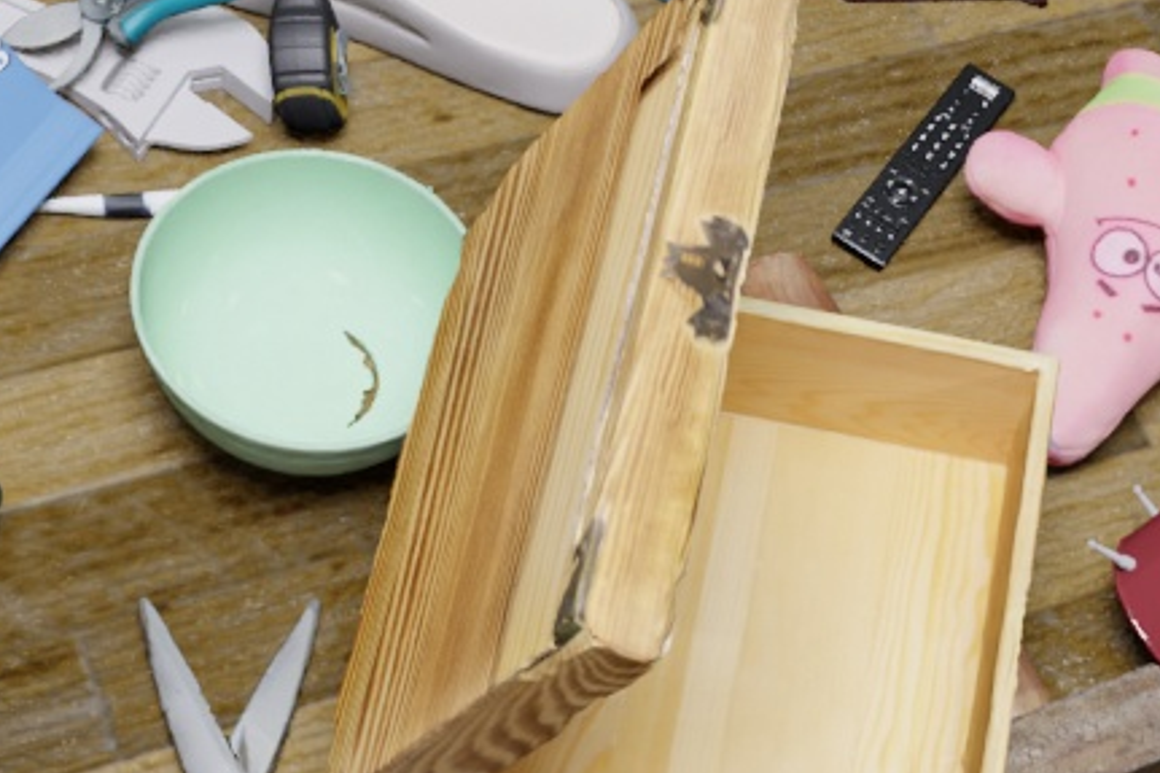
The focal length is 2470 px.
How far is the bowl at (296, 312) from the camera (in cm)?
107.2
